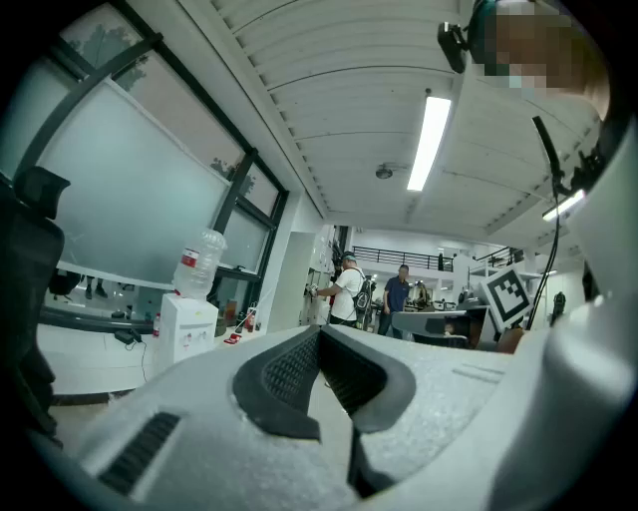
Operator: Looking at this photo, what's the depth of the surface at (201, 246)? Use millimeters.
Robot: about 802 mm
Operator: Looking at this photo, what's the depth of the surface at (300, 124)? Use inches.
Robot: about 59.6 in
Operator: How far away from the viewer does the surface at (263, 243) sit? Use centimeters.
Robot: about 222.2 cm
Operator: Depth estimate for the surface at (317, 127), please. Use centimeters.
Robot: about 152.2 cm
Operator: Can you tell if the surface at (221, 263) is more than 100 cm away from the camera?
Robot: yes
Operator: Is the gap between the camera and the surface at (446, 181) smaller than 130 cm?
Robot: no
